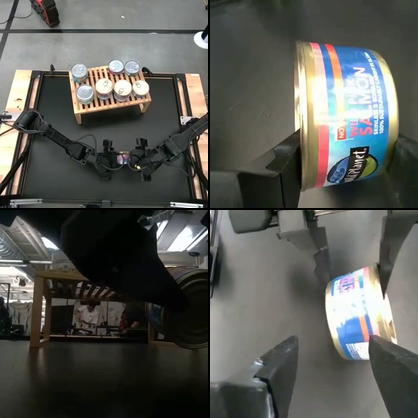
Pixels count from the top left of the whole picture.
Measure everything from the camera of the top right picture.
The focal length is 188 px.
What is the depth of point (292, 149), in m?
0.079
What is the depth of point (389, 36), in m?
0.233
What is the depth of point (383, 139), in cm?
8.4
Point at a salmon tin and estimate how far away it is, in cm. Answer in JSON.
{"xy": [345, 110], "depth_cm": 7.8}
